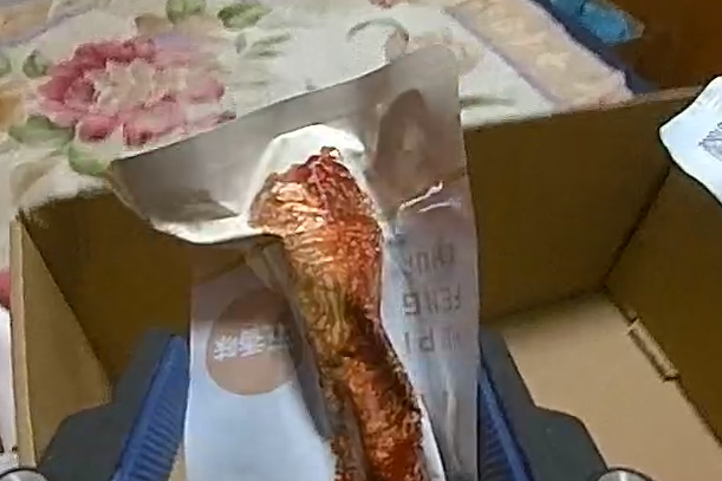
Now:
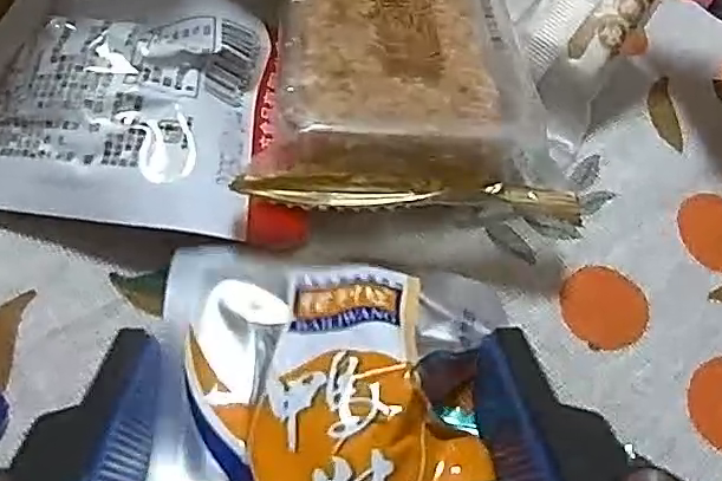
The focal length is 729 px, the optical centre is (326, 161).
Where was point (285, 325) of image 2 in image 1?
out of view
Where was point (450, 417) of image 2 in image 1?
out of view
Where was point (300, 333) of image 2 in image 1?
out of view
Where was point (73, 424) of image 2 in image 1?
on the gripper
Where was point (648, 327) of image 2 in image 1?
out of view
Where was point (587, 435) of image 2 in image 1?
on the gripper
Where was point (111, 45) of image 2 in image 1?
out of view
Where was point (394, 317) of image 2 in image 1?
out of view
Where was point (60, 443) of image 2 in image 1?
on the gripper
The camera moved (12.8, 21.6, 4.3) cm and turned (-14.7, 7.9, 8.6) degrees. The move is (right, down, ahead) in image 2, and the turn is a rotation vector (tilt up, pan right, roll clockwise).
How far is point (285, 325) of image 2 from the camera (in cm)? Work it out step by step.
In image 1: out of view, so can't triangulate
Depth ≈ 11.6 cm
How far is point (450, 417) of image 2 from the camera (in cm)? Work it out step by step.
In image 1: out of view, so can't triangulate
Depth ≈ 10.4 cm
